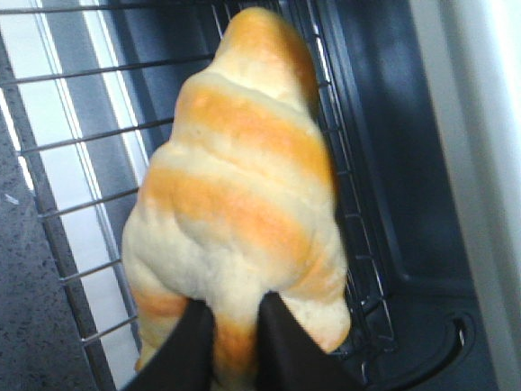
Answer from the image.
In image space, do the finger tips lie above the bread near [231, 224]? No
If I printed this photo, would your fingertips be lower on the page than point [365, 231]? Yes
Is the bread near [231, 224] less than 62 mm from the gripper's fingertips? Yes
